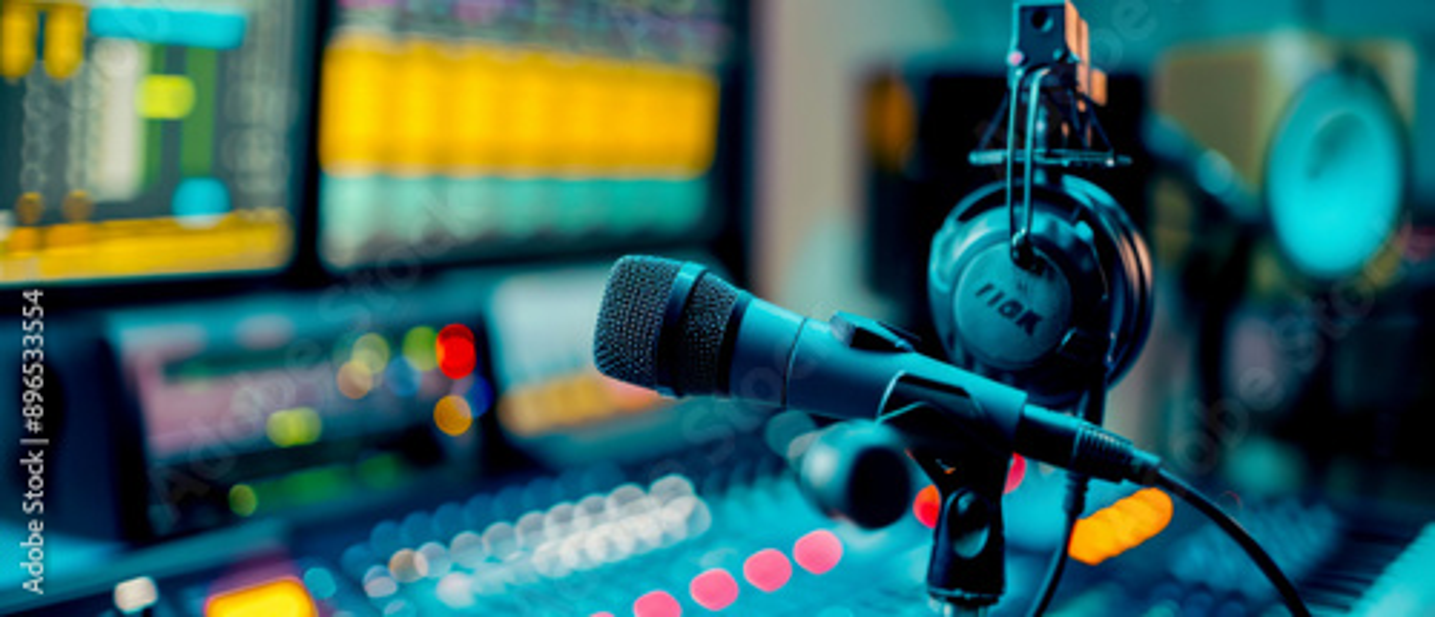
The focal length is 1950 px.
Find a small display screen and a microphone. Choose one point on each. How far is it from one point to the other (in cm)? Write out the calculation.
Small display screen: pixel (297, 403), depth ≈ 105.3 cm
Microphone: pixel (819, 365), depth ≈ 62.8 cm
Difference in the image plane ≈ 26.2 cm
Depth difference = 105.3 - 62.8 = 42.5 cm
Distance = sqrt(difference in the image plane^2 + depth difference^2) = sqrt(26.2^2 + 42.5^2) = 49.9 cm
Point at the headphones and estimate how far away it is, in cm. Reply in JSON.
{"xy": [1043, 288], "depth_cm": 67.4}
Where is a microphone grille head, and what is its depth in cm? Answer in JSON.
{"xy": [664, 331], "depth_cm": 63.6}
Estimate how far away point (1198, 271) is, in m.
1.243
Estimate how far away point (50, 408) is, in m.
0.954
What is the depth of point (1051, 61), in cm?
67.6
